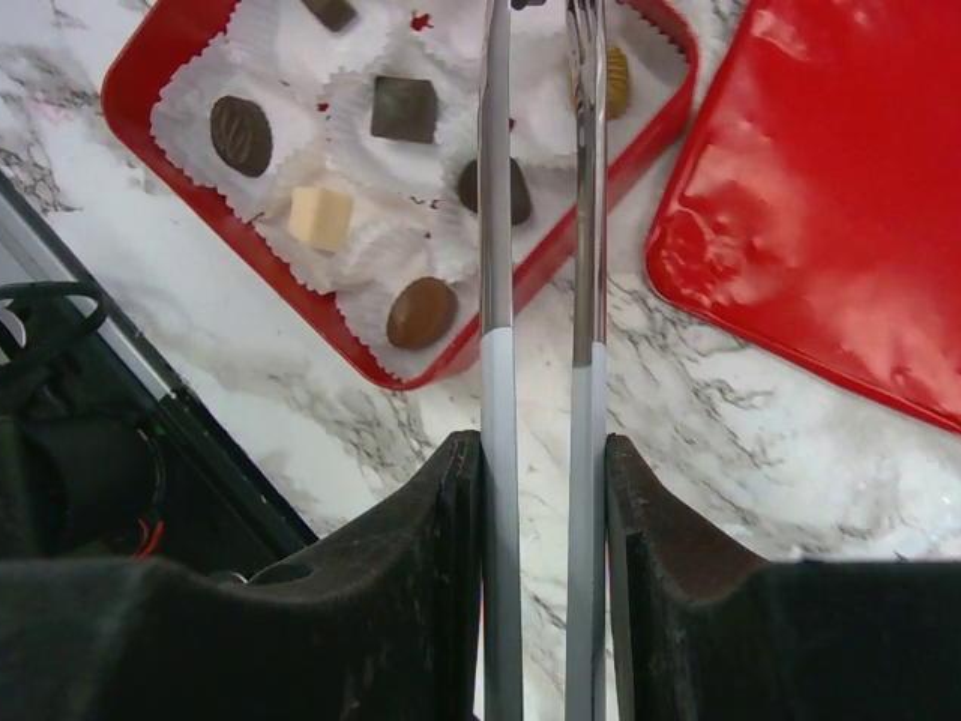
Prompt: Listing them right to left as the camera sees them, which should I name first, the glossy red lid at (934, 156) or the dark square at (404, 98)?
Response: the glossy red lid

Prompt: In a vertically flipped version of this photo, is the red box at (170, 30) on the right or left?
Response: left

Prompt: If columns are counted from the image's right edge, is the dark square at (404, 98)'s column number minus the glossy red lid at (934, 156)'s negative or positive?
Response: positive

